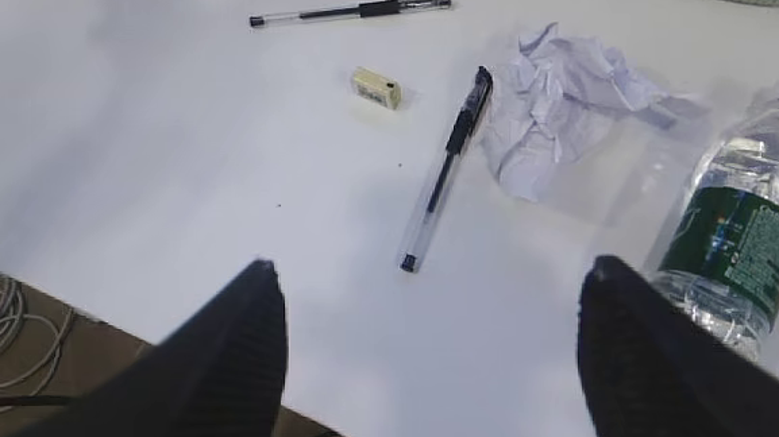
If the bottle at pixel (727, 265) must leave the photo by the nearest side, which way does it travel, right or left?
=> right
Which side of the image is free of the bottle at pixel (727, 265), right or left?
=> left
